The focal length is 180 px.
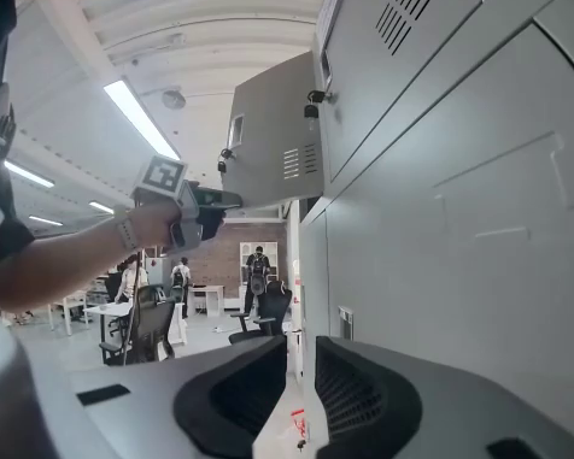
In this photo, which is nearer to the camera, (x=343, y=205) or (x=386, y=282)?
(x=386, y=282)

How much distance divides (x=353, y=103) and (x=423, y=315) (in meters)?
0.222

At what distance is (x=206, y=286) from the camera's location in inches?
178.25

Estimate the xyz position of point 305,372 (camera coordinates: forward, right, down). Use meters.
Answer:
(0.437, 0.049, 0.420)

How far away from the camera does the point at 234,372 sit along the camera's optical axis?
0.061 metres

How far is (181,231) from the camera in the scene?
278 mm

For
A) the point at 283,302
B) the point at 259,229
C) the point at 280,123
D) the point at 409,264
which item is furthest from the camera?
the point at 259,229

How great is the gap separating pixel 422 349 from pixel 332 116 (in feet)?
1.005

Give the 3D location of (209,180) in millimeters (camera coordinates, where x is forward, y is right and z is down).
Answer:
(3264, -1440, -928)

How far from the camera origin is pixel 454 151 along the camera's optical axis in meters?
0.069

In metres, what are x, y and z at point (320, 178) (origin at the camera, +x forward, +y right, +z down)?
(0.314, 0.057, -0.090)

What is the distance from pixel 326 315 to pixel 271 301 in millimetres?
1969

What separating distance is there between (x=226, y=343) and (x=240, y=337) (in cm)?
104.8

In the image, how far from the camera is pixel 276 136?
37.1 cm

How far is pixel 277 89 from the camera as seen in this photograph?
39.4 centimetres

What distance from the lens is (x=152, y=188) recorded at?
239mm

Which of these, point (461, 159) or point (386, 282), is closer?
point (461, 159)

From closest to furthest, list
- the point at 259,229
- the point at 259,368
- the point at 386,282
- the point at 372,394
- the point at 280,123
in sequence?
the point at 372,394 → the point at 259,368 → the point at 386,282 → the point at 280,123 → the point at 259,229

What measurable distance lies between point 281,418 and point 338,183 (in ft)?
6.092

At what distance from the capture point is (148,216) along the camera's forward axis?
249mm

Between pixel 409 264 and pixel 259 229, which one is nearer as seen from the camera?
pixel 409 264

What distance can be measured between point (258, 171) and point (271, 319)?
5.559 feet

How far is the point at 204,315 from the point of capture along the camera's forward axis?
13.714 feet
